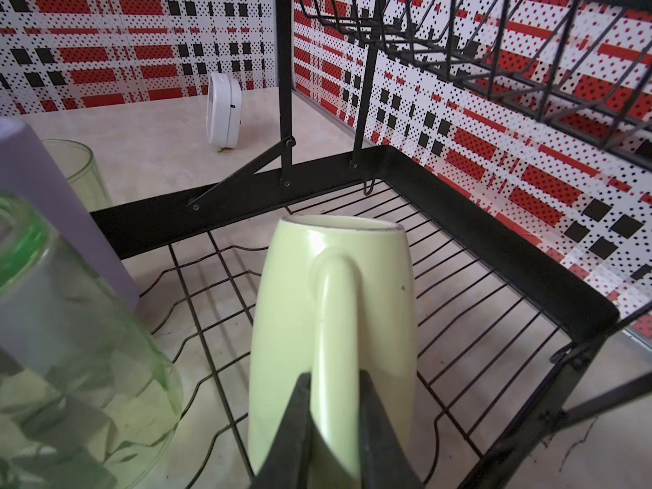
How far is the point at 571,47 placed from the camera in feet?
0.916

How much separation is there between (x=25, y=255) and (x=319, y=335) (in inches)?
3.62

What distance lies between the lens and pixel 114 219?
232mm

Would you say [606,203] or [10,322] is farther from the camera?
[606,203]

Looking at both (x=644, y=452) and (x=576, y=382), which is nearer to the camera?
(x=576, y=382)

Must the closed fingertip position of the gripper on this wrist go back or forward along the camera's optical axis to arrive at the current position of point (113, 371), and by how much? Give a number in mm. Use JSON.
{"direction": "forward", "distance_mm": 27}

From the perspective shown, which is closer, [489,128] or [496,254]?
[496,254]

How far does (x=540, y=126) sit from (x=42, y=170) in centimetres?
46.4

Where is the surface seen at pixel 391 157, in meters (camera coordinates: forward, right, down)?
(0.361, 0.087, -0.108)

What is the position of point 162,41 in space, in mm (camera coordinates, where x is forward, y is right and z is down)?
(562, -335, -389)

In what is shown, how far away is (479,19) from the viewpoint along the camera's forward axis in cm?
33.9

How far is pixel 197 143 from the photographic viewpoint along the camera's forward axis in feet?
1.493

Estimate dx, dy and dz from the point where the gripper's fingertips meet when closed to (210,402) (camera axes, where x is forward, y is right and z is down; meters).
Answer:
(0.107, -0.085, 0.059)

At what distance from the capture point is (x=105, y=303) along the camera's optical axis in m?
0.120

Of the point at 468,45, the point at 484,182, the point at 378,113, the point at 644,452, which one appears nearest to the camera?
the point at 644,452

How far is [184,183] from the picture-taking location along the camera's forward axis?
0.382 metres

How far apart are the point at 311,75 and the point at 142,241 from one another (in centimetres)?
57.6

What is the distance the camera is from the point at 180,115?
51.9 centimetres

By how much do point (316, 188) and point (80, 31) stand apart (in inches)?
21.28

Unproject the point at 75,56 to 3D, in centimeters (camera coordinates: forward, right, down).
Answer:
(50.9, -46.0, -32.4)

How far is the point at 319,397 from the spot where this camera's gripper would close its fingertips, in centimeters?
2.6

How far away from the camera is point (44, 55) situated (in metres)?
0.488

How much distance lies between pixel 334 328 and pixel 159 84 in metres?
0.727

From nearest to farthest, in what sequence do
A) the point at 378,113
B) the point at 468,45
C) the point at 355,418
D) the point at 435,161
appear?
the point at 355,418, the point at 468,45, the point at 435,161, the point at 378,113

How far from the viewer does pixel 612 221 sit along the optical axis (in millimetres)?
303

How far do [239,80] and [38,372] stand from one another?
73.9cm

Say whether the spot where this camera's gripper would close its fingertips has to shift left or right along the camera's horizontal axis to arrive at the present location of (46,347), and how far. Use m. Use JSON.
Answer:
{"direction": "left", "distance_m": 0.094}
